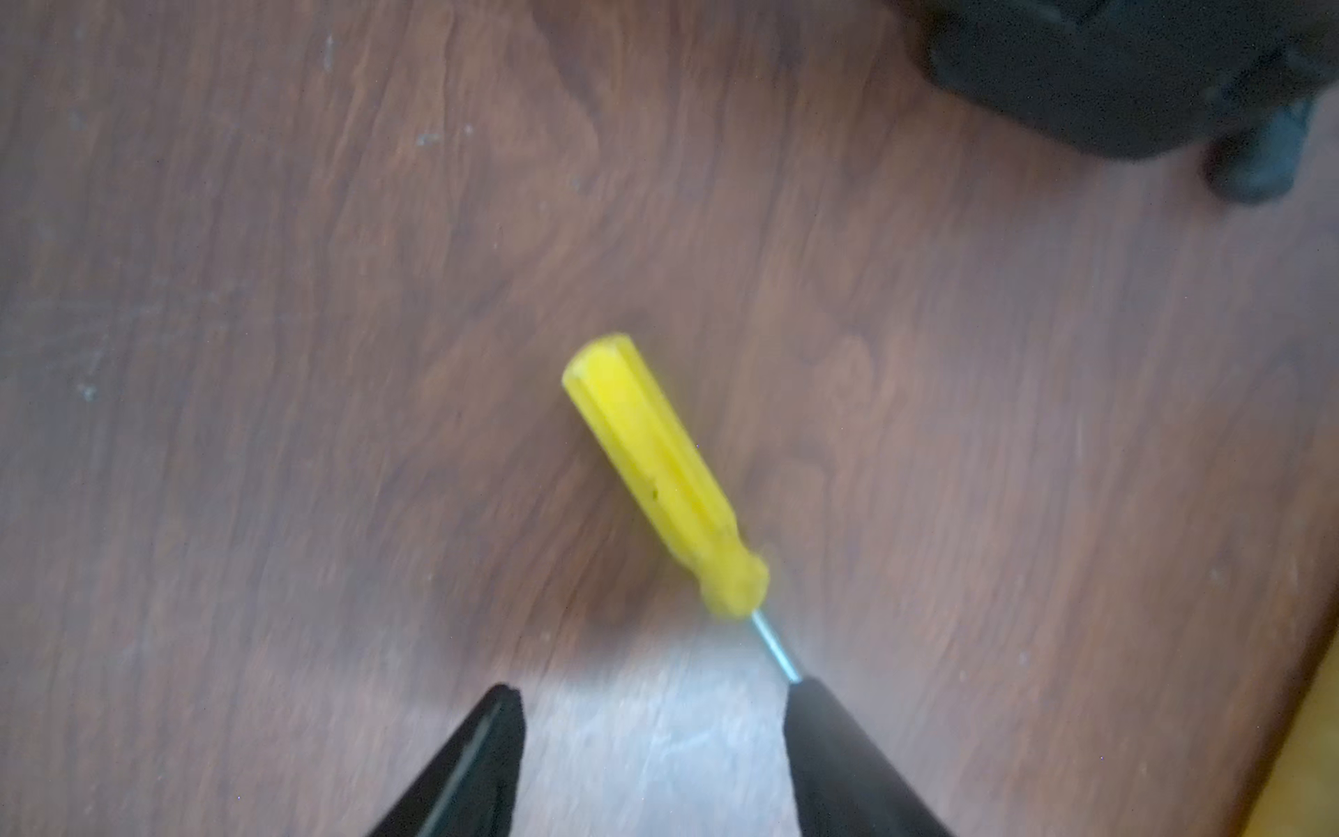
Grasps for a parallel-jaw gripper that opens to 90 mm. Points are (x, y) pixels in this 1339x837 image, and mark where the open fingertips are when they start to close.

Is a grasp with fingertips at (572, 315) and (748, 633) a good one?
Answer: Yes

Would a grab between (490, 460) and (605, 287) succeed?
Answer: No

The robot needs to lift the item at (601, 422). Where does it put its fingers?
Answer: [[600, 527], [734, 430]]

